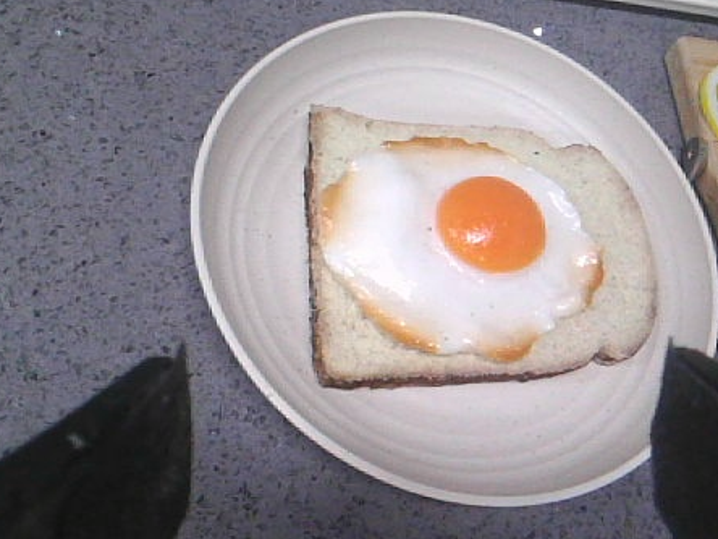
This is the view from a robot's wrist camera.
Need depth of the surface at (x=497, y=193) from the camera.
28.9 cm.
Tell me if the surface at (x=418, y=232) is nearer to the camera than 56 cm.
Yes.
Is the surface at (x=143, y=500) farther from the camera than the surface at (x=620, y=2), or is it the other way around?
The surface at (x=620, y=2).
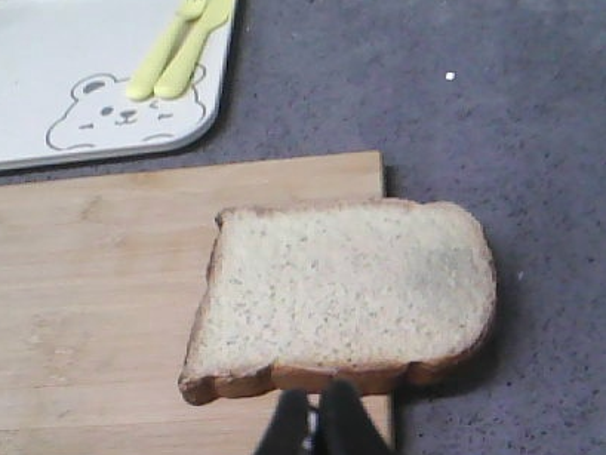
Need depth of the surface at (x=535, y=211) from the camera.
39.1 cm.
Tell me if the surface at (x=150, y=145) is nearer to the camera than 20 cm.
No.
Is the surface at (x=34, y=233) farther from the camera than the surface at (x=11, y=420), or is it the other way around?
The surface at (x=34, y=233).
